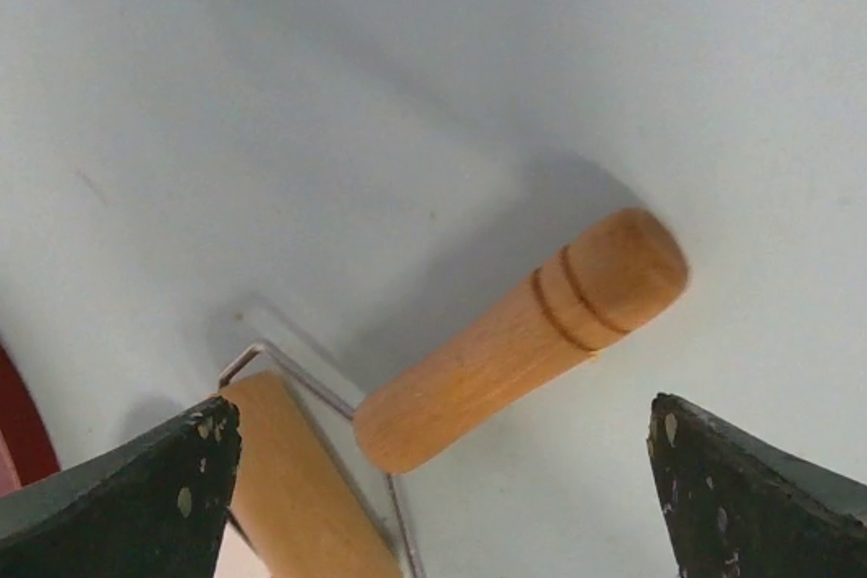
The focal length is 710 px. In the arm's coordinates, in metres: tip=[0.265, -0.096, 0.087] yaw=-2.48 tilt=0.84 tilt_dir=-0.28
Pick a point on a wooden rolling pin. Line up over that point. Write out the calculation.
Wooden rolling pin: at (614, 278)
Spot straight below the gripper: (545, 357)
Gap right in the image ~ 0.018 m
Gap up in the image ~ 0.023 m
Image right, in the arm's axes = (cos(yaw), sin(yaw)) = (cos(-2.48), sin(-2.48)) = (-0.789, -0.614)
Image up, in the arm's axes = (-sin(yaw), cos(yaw)) = (0.614, -0.789)
Move = gap right * image right + gap up * image up = 0.018 * (-0.789, -0.614) + 0.023 * (0.614, -0.789) = (0.000, -0.029) m
Target = tip + move = (0.265, -0.096) + (0.000, -0.029) = (0.265, -0.125) m
Distance to move = sqrt(0.000**2 + (-0.029)**2) = 0.029 m
Lined up before moving (within 0.02 m)? 0.029 >= 0.02, so no
